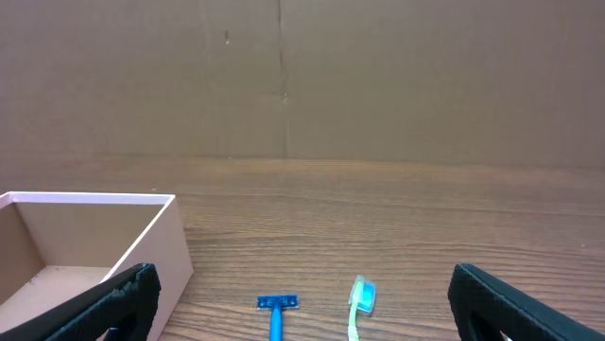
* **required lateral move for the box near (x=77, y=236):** left
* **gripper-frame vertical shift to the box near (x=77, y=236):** 141 mm down
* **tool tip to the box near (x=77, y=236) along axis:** 208 mm
